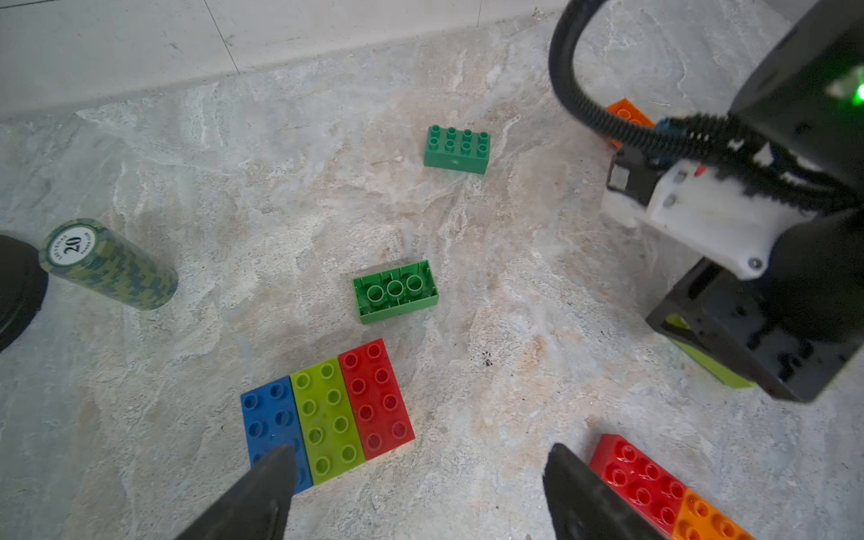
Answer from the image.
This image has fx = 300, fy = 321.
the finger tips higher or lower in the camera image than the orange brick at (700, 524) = Higher
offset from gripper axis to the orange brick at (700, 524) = Right 17.3 centimeters / down 12.0 centimeters
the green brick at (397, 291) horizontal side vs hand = Left
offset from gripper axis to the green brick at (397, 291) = Left 1.9 centimeters / down 2.9 centimeters
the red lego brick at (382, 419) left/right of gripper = Left
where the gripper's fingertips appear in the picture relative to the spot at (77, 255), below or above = Below
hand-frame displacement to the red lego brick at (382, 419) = Left 2.3 centimeters / down 6.4 centimeters / forward 6.7 centimeters
